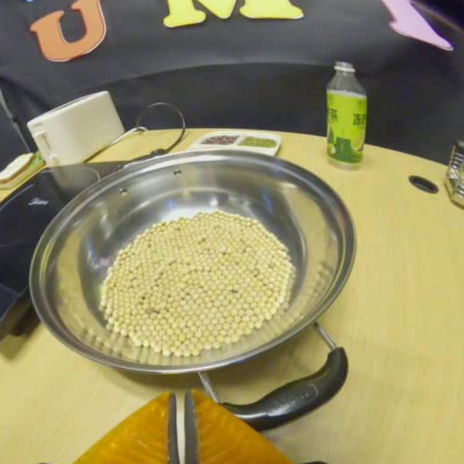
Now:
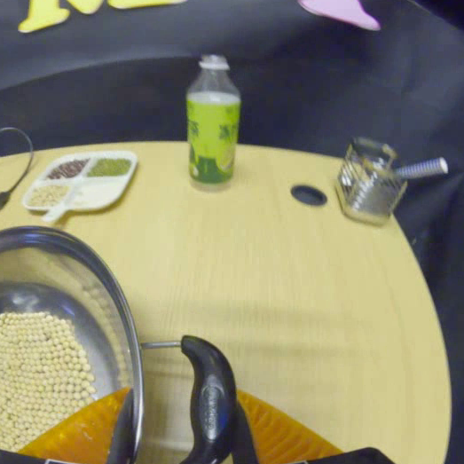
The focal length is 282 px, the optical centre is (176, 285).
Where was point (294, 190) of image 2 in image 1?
[412, 179]
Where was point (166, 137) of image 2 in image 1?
[301, 131]
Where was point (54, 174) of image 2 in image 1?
[208, 141]
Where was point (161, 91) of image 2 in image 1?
[295, 92]
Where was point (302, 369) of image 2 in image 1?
[422, 303]
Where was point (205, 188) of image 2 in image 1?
[340, 166]
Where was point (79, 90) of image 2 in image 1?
[224, 83]
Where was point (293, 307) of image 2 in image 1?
[414, 256]
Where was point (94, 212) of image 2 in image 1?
hidden
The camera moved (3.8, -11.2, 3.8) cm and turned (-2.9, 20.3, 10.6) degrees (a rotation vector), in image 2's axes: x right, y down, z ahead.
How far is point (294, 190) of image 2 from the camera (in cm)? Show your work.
Match in image 1: (412, 179)
Lens distortion: too large to triangulate
Depth ≈ 37.1 cm
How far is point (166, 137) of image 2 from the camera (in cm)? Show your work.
Match in image 1: (301, 131)
Lens distortion: too large to triangulate
Depth ≈ 55.5 cm
